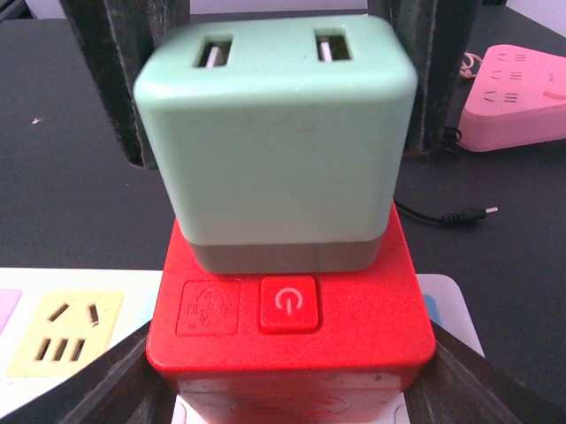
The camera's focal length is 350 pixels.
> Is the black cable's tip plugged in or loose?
Loose, not plugged in
> The pink outlet block at pixel (522, 88) vs the thin black lead at pixel (442, 216), which is nearer the lens?
The thin black lead is nearer.
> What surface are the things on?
They are on a dark, nearly black surface.
> So how far is point (547, 15) from point (528, 28)? Give it in inches.
Just about 3.1 in.
> From the camera, how far is point (363, 385)? Give it in inches.
Maybe 3.0 in.
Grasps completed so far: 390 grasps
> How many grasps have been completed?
390 grasps have been completed so far.
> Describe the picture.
Dark gripper fingers are around a pale green cube with two slots, next to a red block with a power symbol, with colourful socket blocks and a black cable on a dark surface.
> Work out how far the thin black lead at pixel (442, 216) is from the pink outlet block at pixel (522, 88). Give it in inches.
The distance is about 5.4 in.
